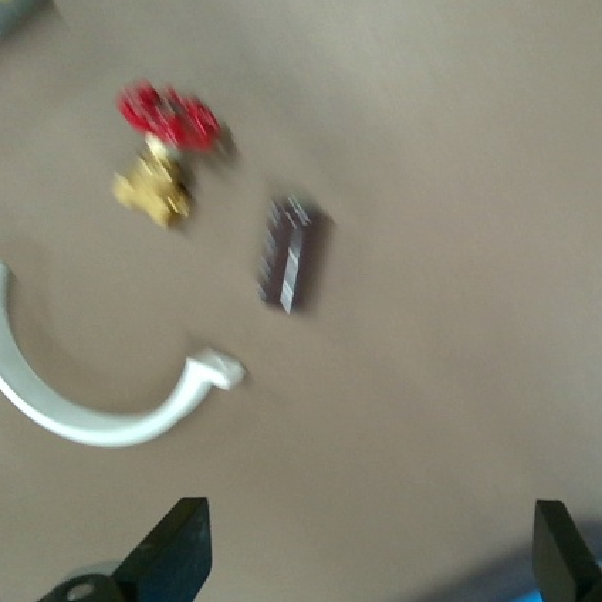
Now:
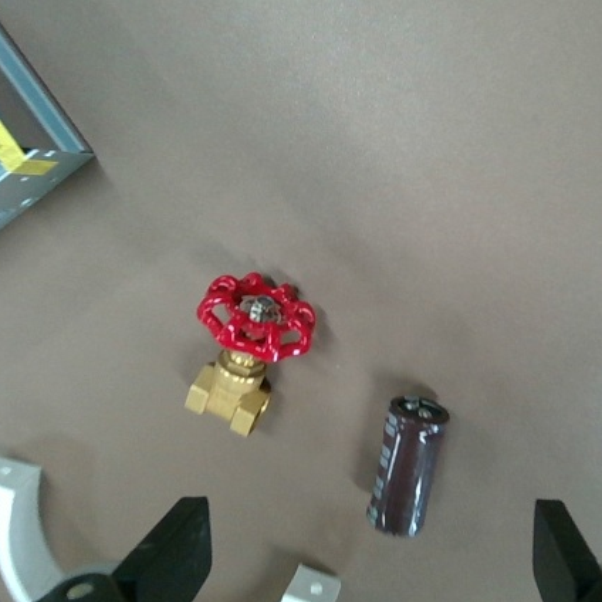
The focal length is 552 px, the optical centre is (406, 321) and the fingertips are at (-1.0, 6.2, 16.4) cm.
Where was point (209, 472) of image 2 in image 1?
[138, 267]
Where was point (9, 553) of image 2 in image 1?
out of view
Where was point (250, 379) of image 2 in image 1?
[168, 178]
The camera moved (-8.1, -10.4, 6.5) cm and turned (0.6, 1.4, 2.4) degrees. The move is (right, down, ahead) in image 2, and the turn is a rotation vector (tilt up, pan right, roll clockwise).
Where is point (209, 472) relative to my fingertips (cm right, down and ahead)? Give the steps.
Match in image 1: (138, 267)
Lens distortion: small
Without the rotation = (138, 267) rotated by (-0.6, -1.4, -2.4) degrees = (119, 284)
Shift in y = 284 − 472 = -188 px
Pixels from centre = 284 − 321 = -37 px
Depth = (focal length × move down − pixels from centre × move ahead) ÷ shift = (552 × (-10.4) − (-37) × 6.5) ÷ (-188) = (-5740.8 − (-240.5)) ÷ (-188) = -5500.3 ÷ (-188) = 29.3 cm
Right of the camera = (x − centre x) × depth ÷ focal length = (209 − 406) × 29.3 ÷ 552 = -10.5 cm
Down from the camera = (y − centre y) × depth ÷ focal length = (472 − 321) × 29.3 ÷ 552 = 8.0 cm
From the fingertips = (right, down, depth) − fingertips = (-10.5, 8.0, 29.3) − (-1.0, 6.2, 16.4) = (-9.5, 1.8, 12.9) cm
Would closing now pinch that exact spot? no
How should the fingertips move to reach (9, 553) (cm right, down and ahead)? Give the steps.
Match in image 1: out of view, so can't triangulate
Depth by eye ≈ 28.6 cm
Right of the camera ≈ -20.8 cm
Down from the camera ≈ 12.1 cm
From the fingertips = (right, down, depth) − fingertips = (-20.8, 12.1, 28.6) − (-1.0, 6.2, 16.4) = (-19.8, 5.9, 12.2) cm
Would closing now pinch that exact spot? no
